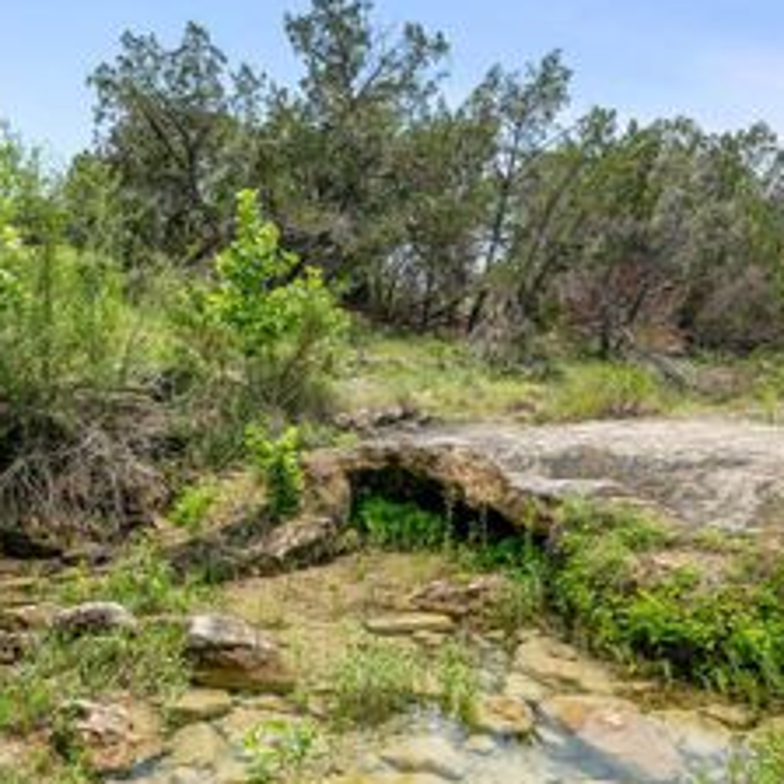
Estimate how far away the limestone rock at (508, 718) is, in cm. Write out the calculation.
Edges: (475, 716), (534, 716)
Real span ≈ 25.5 cm
Span in pixels = 534 - 475 = 59 px
Focal length ≈ 800 px
Distance from the camera = focal length · real span / span in pixels = 800 · 25.5 / 59 = 345.8 cm
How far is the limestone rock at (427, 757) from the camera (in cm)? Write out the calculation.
Edges: (380, 752), (464, 771)
Real span ≈ 33.6 cm
Span in pixels = √((464 - 380)² + (771 - 752)²) = 86 px
Distance from the camera = focal length · real span / span in pixels = 800 · 33.6 / 86 = 312.6 cm
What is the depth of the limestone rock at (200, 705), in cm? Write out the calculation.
Edges: (166, 709), (234, 699)
Real span ≈ 29.6 cm
Span in pixels = √((234 - 166)² + (709 - 699)²) = 69 px
Distance from the camera = focal length · real span / span in pixels = 800 · 29.6 / 69 = 343.2 cm
